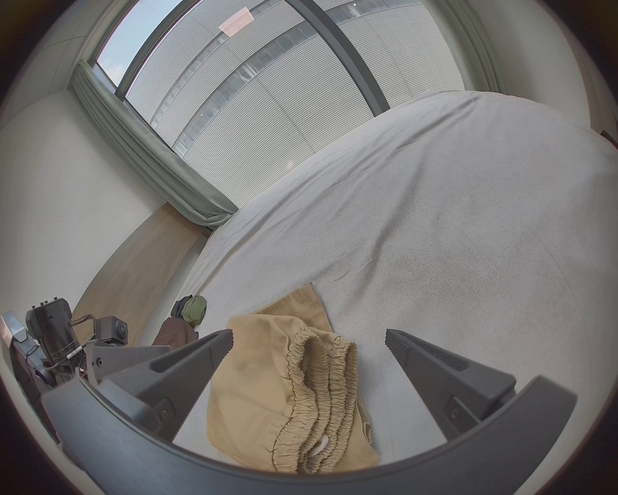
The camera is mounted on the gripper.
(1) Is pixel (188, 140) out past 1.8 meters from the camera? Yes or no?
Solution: No.
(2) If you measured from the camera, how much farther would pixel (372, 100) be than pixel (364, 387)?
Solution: 0.674 meters.
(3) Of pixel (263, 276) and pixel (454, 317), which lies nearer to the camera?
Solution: Pixel (454, 317).
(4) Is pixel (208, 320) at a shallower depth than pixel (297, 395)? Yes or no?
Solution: No.
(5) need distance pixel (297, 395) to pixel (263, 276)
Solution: 0.279 meters.
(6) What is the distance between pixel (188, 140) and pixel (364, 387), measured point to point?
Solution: 1.601 meters.
